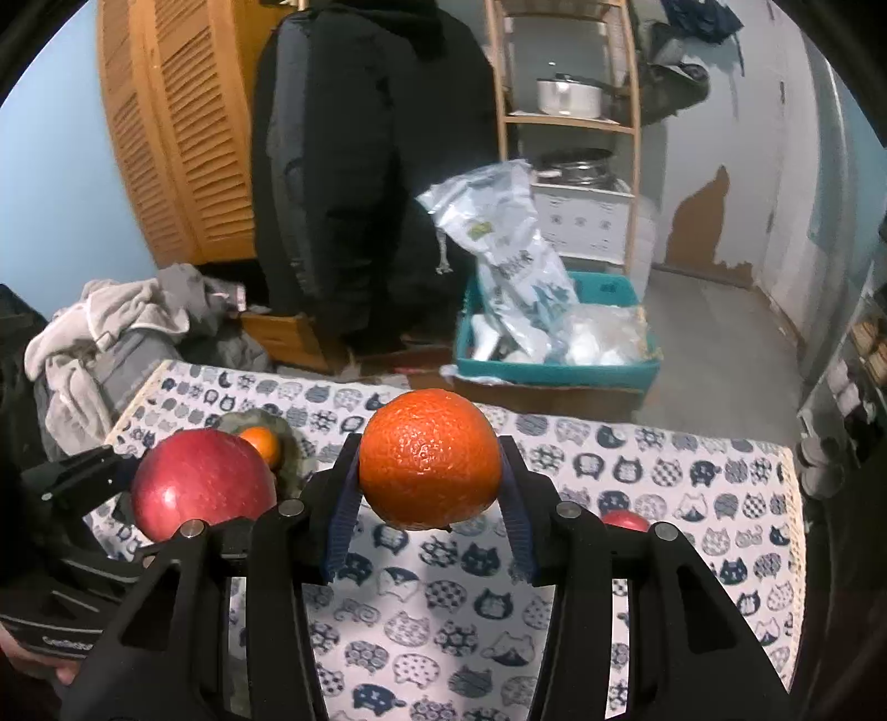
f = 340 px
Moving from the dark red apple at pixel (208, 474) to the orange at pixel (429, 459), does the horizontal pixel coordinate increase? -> yes
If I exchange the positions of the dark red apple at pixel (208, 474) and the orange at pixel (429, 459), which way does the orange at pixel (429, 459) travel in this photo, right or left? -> left
